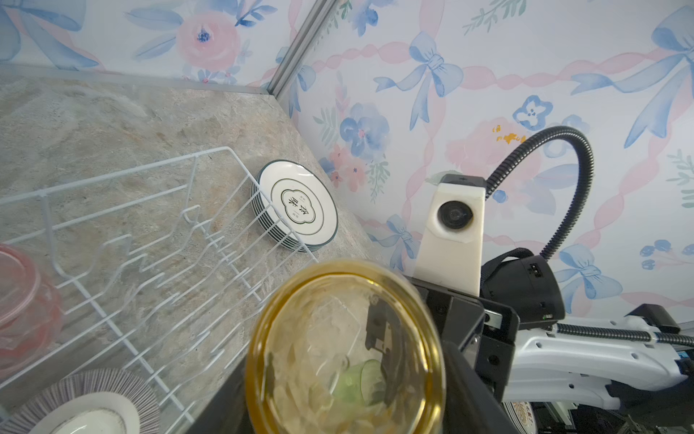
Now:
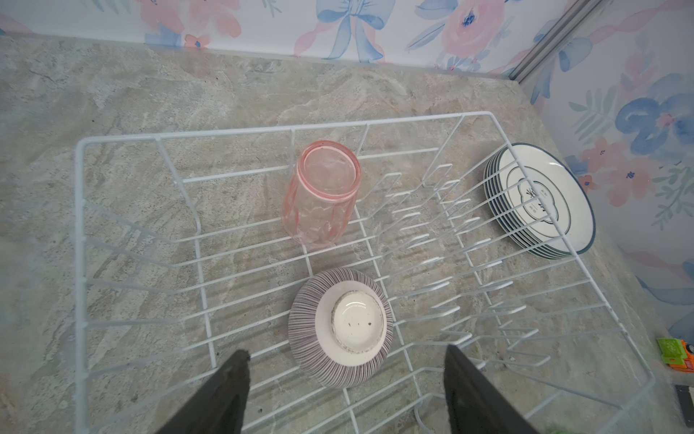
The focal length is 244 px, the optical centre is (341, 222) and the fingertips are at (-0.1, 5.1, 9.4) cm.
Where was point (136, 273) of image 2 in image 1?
out of view
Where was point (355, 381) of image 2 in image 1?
out of view
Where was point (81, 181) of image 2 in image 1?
out of view
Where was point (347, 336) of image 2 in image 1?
out of view
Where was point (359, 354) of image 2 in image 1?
out of view
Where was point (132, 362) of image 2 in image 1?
out of view
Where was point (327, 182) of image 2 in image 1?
out of view
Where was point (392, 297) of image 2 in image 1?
[167, 363]
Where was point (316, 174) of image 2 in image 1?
out of view
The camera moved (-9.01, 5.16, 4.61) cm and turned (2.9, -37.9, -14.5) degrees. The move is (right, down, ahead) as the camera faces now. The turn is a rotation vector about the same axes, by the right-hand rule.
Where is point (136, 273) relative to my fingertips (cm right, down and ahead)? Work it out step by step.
In image 1: out of view, so can't triangulate
Estimated depth ≈ 25.5 cm
Right of the camera ≈ -21.5 cm
Down from the camera ≈ 5.0 cm
Offset = (right, down, depth) − fingertips = (-21.5, 5.0, 25.5) − (-0.1, 5.1, 9.4) = (-21.4, -0.1, 16.1) cm
If I closed now, would that point be between the fingertips? no
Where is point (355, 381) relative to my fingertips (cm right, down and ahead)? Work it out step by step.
In image 1: out of view, so can't triangulate
Estimated depth ≈ 22.3 cm
Right of the camera ≈ 1.3 cm
Down from the camera ≈ 13.6 cm
Offset = (right, down, depth) − fingertips = (1.3, 13.6, 22.3) − (-0.1, 5.1, 9.4) = (1.4, 8.5, 12.9) cm
If I closed now, would that point be between the fingertips? no
